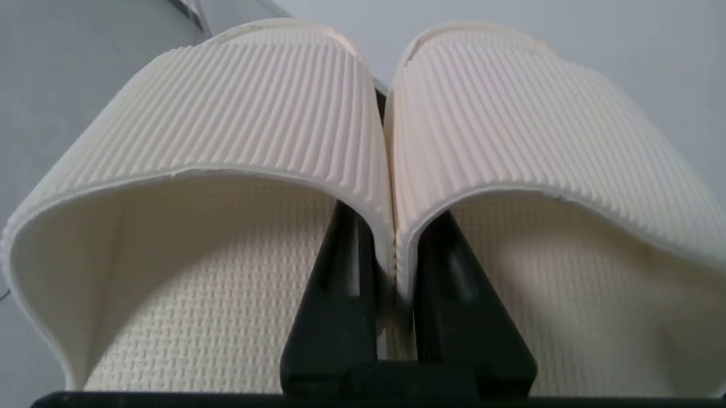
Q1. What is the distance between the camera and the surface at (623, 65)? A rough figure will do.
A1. Estimated at 35 centimetres.

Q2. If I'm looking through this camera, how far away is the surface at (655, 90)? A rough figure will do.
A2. Around 35 centimetres.

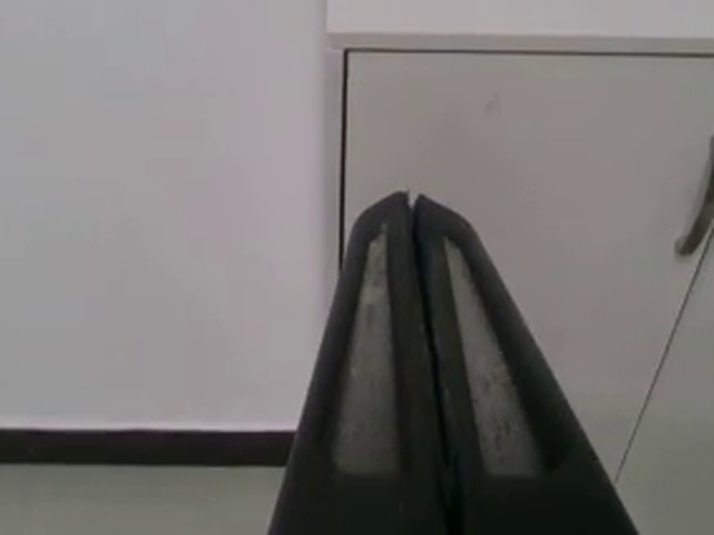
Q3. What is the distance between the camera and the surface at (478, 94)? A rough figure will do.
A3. Estimated at 46 centimetres.

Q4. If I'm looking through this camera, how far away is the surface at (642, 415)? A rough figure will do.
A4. Around 66 centimetres.

